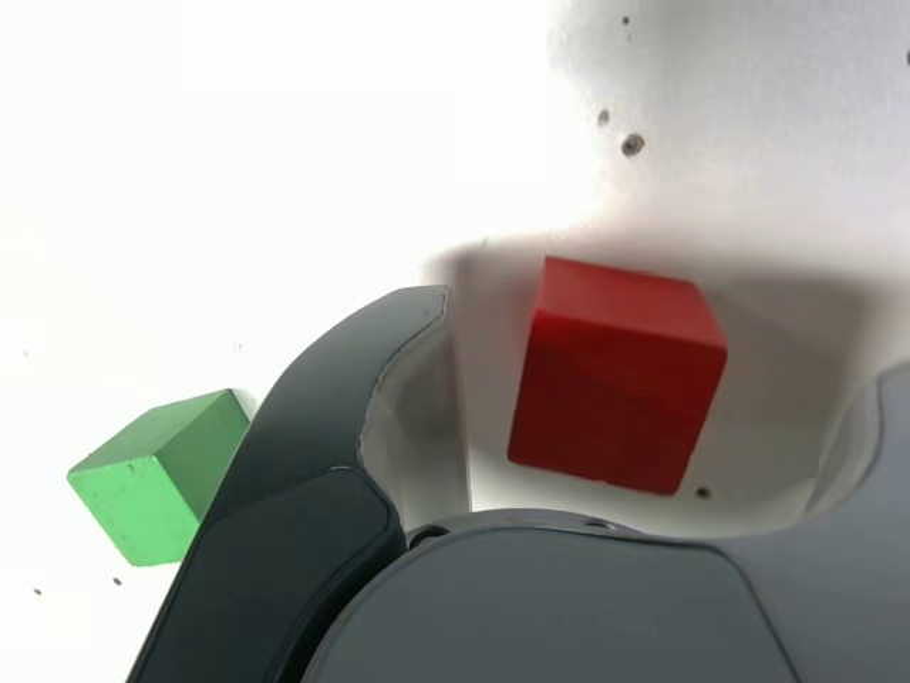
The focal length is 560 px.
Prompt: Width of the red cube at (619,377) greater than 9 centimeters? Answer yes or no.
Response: No.

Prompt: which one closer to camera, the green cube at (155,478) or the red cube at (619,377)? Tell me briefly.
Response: The red cube, it seems.

